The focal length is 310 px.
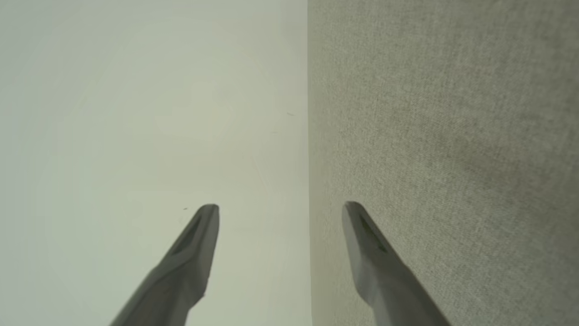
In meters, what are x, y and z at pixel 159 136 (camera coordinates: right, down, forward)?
(-0.203, -0.042, 0.492)

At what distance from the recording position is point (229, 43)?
1.535ft

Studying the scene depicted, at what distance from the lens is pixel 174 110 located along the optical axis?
47.8cm

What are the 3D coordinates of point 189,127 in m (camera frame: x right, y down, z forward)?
(-0.154, -0.055, 0.489)

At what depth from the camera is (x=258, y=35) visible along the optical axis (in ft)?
1.555

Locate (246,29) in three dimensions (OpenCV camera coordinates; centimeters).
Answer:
(-6.1, -19.1, 46.9)

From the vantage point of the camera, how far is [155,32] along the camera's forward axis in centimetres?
44.7

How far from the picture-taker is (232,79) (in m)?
0.481

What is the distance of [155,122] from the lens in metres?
0.484

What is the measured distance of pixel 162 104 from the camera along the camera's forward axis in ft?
1.555

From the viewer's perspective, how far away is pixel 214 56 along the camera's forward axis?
46.7 cm

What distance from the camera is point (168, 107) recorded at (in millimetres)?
475
